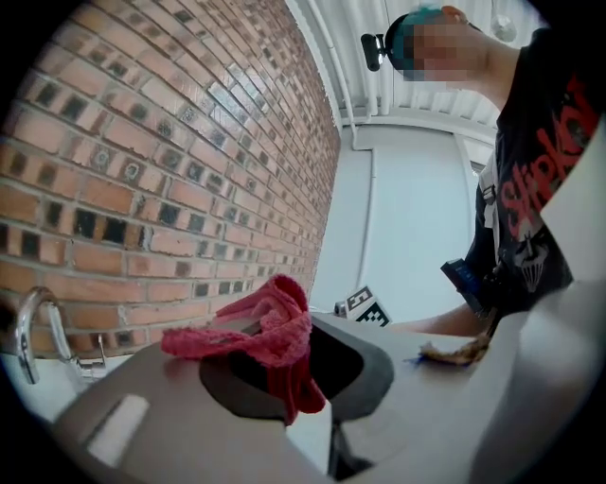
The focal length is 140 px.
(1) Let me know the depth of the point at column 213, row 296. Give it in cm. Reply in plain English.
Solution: About 39.0 centimeters from the camera.
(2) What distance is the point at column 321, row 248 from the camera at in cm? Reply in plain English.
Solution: Roughly 130.4 centimeters from the viewpoint.
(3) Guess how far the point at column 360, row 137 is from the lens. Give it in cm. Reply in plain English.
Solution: About 137.5 centimeters.
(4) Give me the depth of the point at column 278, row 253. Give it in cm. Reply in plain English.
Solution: The point at column 278, row 253 sits about 70.1 centimeters away.
